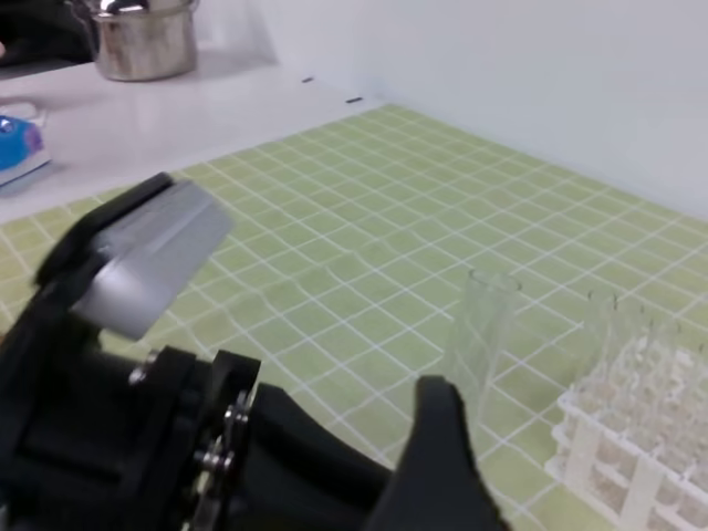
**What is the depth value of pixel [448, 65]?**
Its depth is about 38.2 inches.

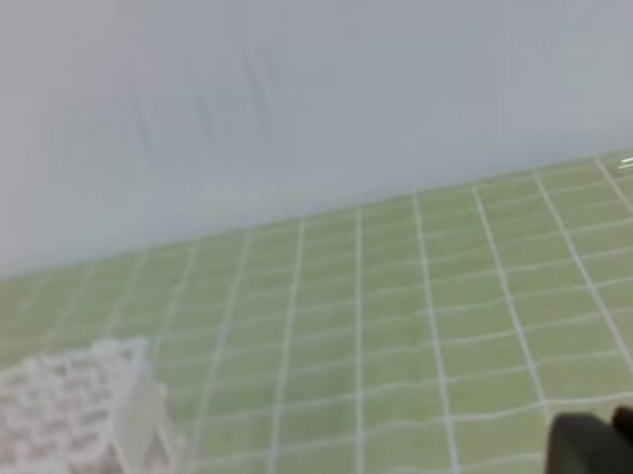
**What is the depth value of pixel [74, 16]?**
Its depth is about 29.4 inches.

